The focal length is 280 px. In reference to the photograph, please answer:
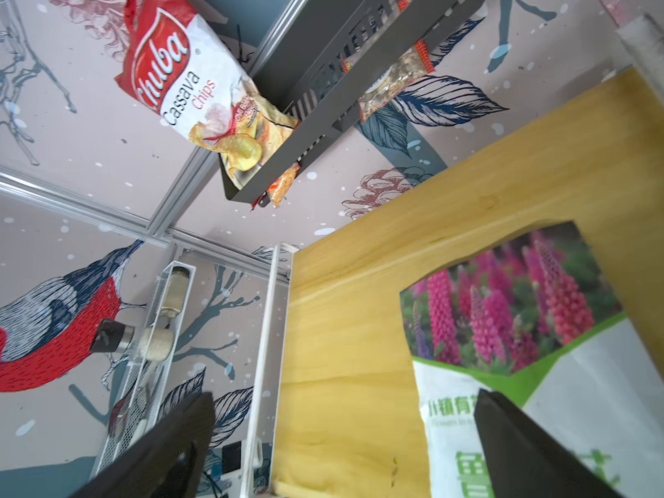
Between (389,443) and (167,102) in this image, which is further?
(167,102)

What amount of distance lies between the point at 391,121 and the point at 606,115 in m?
0.439

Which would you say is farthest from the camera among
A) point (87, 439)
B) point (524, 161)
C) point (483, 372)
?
point (87, 439)

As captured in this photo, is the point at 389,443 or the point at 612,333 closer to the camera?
the point at 612,333

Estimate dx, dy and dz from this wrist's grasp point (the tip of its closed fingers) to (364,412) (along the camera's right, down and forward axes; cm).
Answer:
(1.8, 5.0, 8.8)

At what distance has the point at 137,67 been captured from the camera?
1.192 feet

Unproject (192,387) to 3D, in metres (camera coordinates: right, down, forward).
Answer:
(-0.345, 0.322, 0.715)

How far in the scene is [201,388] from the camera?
72.6cm

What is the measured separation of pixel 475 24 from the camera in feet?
1.333

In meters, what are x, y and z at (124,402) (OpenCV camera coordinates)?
(-0.408, 0.282, 0.571)

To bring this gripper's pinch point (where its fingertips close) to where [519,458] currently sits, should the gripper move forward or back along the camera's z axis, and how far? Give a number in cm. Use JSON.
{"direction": "back", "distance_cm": 2.5}

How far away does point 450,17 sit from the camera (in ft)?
0.850

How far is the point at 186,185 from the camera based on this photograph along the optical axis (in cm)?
58.8

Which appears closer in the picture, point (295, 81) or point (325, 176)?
point (295, 81)

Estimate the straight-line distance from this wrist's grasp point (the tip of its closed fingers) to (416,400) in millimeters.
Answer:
84

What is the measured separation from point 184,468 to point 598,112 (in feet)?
0.738

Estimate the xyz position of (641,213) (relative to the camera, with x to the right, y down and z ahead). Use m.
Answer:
(0.131, -0.014, 0.113)

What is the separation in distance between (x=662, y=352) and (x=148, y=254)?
0.878 m

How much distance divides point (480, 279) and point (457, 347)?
36mm

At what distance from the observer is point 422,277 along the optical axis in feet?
0.599

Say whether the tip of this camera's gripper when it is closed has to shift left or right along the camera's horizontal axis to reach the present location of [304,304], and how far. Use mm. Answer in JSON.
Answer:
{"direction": "left", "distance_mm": 30}

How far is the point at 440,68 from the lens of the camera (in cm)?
45.7

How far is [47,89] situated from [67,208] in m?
0.269

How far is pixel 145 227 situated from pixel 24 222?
0.206 metres

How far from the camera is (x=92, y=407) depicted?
58.6 centimetres

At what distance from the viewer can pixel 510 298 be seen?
13.5 cm

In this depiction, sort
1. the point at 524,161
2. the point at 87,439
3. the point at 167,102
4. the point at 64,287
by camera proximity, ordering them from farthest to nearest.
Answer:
the point at 64,287 > the point at 87,439 > the point at 167,102 > the point at 524,161
